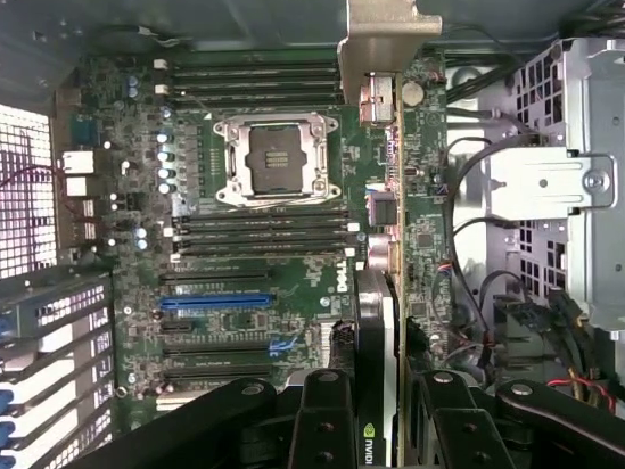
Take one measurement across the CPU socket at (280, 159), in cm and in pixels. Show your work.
True size ≈ 8.4 cm
Opposite edges: (226, 162), (327, 157)
Size in pixels = √((327 - 226)² + (162 - 157)²) = 101 px
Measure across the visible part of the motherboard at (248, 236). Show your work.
True size ≈ 29.1 cm
Opposite edges: (92, 245), (442, 225)
Size in pixels = √((442 - 92)² + (245 - 225)²) = 351 px
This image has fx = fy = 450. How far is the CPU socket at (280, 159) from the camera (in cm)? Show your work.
Distance = focal length × true size / size in pixels = 450 × 8.4 / 101 = 37.4 cm
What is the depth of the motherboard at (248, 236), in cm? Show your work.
Distance = focal length × true size / size in pixels = 450 × 29.1 / 351 = 37.3 cm
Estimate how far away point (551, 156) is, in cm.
30.1
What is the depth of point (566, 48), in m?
0.31
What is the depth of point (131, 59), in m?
0.37
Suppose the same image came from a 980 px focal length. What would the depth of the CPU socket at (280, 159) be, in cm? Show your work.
Distance = focal length × true size / size in pixels = 980 × 8.4 / 101 = 81.5 cm
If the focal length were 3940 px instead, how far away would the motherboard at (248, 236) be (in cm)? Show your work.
Distance = focal length × true size / size in pixels = 3940 × 29.1 / 351 = 326.6 cm
